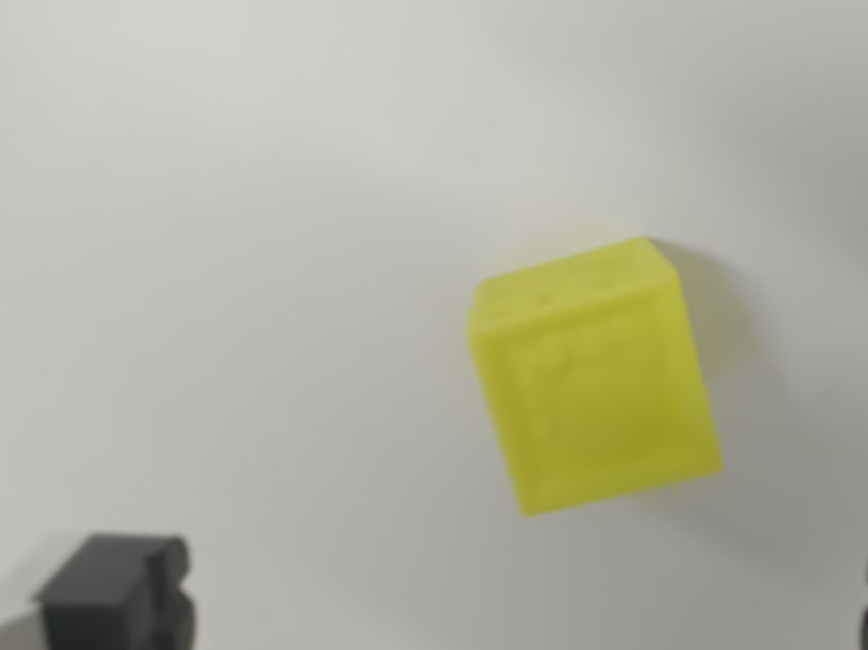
Query: What does the small yellow cube measure across? Roughly is fine.
Result: 53 millimeters, roughly.
